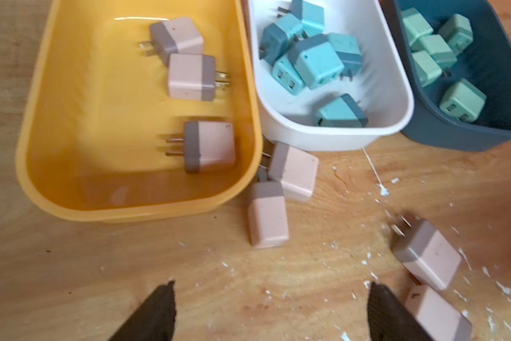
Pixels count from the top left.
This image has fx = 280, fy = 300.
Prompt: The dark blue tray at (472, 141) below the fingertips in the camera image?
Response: no

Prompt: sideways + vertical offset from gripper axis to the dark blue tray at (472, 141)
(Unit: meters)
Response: right 0.226 m; down 0.059 m

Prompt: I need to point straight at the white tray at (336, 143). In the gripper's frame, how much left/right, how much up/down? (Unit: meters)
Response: right 0.067 m; down 0.042 m

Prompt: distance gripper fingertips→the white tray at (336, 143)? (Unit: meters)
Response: roughly 0.197 m

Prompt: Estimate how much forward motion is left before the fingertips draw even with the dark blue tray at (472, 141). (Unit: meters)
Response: roughly 0.215 m

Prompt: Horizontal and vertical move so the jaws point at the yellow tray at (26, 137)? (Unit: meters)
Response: left 0.160 m; up 0.003 m

